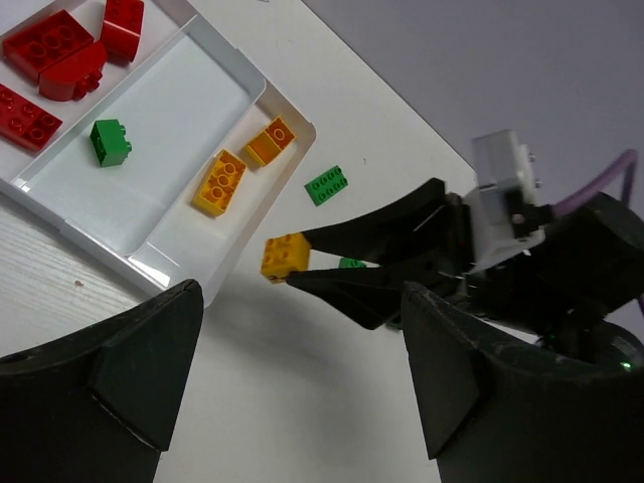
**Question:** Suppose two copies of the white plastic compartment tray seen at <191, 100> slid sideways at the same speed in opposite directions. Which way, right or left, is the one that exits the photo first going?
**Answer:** left

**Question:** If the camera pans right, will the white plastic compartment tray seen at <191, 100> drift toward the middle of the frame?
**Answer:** no

